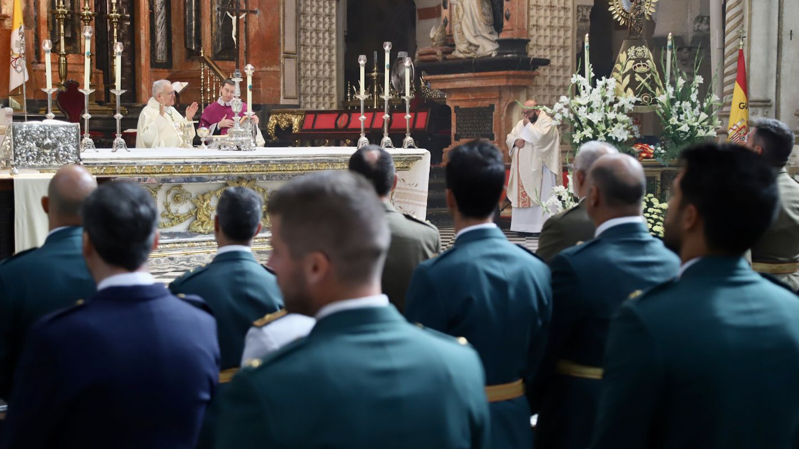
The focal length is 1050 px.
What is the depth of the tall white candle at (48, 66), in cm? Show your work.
Endpoints: (47, 39), (47, 88)
Actual span ≈ 35.0 cm
Apparent span = 88 − 39 = 49 px
Distance = focal length × actual span ÷ apparent span = 1050 × 35.0 ÷ 49 = 750.0 cm
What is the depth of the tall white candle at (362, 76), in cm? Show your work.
Endpoints: (362, 54), (363, 99)
Actual span ≈ 38.0 cm
Apparent span = √((363 − 362)² + (99 − 54)²) = 45 px
Distance = focal length × actual span ÷ apparent span = 1050 × 38.0 ÷ 45 = 886.7 cm
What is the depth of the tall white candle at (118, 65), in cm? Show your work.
Endpoints: (118, 41), (118, 90)
Actual span ≈ 36.4 cm
Apparent span = 90 − 41 = 49 px
Distance = focal length × actual span ÷ apparent span = 1050 × 36.4 ÷ 49 = 780.0 cm
